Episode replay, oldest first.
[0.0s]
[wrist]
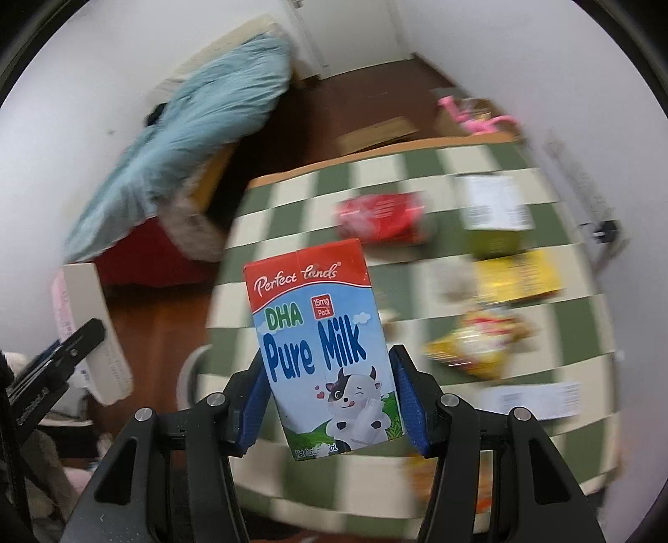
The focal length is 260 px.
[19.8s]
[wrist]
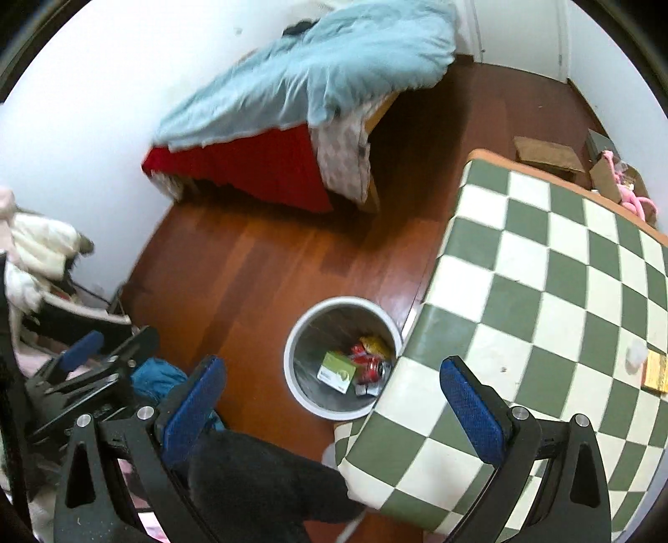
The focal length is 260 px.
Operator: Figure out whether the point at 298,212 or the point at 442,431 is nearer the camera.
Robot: The point at 442,431
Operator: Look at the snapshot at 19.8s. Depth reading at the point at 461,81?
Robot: 128.2 centimeters
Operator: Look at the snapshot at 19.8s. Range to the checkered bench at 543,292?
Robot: 26.3 centimeters
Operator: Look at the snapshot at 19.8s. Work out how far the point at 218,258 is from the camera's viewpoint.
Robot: 119.1 centimeters
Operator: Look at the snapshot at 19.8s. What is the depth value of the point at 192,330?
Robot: 105.6 centimeters
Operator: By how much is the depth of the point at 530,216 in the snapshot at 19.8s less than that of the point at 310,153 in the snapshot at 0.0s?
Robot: 100.5 centimeters
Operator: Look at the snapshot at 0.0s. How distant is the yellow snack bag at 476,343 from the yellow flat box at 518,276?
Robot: 11.3 centimeters
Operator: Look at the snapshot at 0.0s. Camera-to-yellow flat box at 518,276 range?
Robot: 24.5 centimeters
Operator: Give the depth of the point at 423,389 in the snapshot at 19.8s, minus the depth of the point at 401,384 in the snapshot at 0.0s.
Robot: 18.7 centimeters
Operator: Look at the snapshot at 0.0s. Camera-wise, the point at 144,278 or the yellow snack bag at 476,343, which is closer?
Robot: The yellow snack bag at 476,343
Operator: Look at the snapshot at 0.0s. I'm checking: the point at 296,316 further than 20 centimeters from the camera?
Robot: No
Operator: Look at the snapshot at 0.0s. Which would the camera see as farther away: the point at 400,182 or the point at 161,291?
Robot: The point at 161,291
